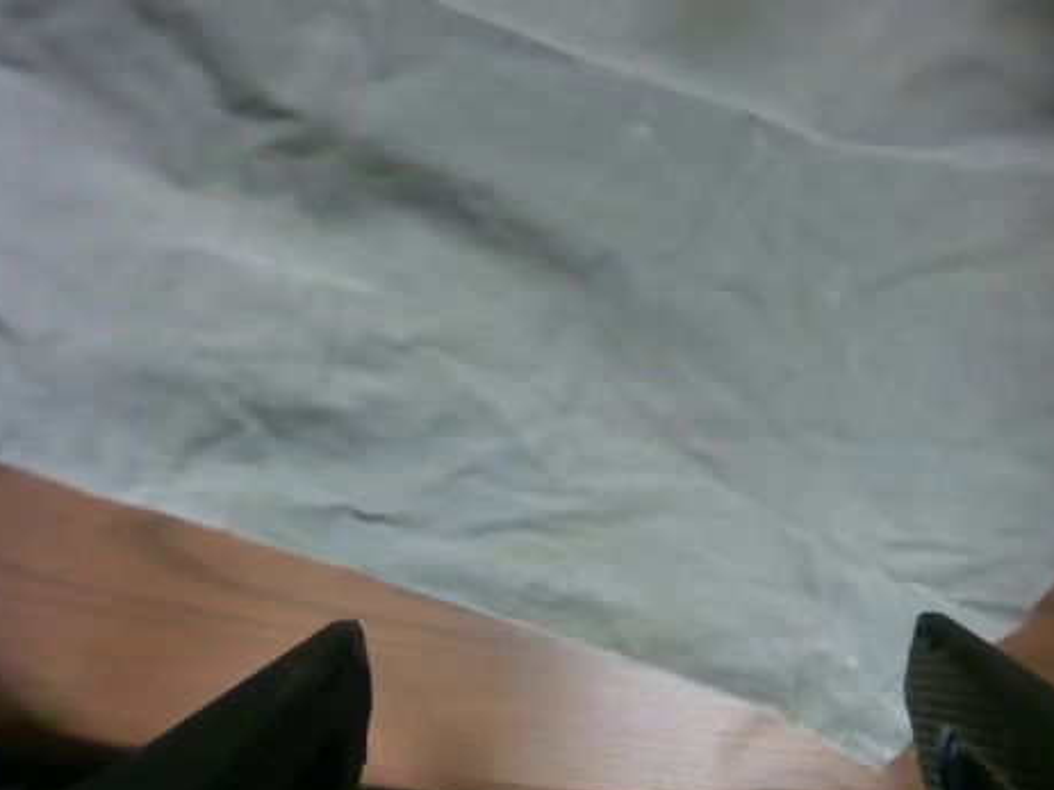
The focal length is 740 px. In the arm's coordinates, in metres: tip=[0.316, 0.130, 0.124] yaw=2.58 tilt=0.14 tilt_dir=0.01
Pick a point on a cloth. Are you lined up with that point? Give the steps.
Cloth: at (681, 322)
Going straight down, the gripper lands at: (693, 299)
Gap right in the picture ≈ -0.004 m
Gap up in the picture ≈ -0.007 m
Picture right, in the arm's axes = (cos(yaw), sin(yaw)) = (cos(2.58), sin(2.58)) = (-0.846, 0.533)
Picture up, in the arm's axes = (-sin(yaw), cos(yaw)) = (-0.533, -0.846)
Move = gap right * picture right + gap up * picture up = -0.004 * (-0.846, 0.533) + (-0.007) * (-0.533, -0.846) = (0.007, 0.004) m
New position = tip + move = (0.316, 0.130) + (0.007, 0.004) = (0.323, 0.134) m
Distance to move = sqrt(0.007^2 + 0.004^2) = 0.008 m
Lined up (within 0.02 m)? 0.008 < 0.02, so yes
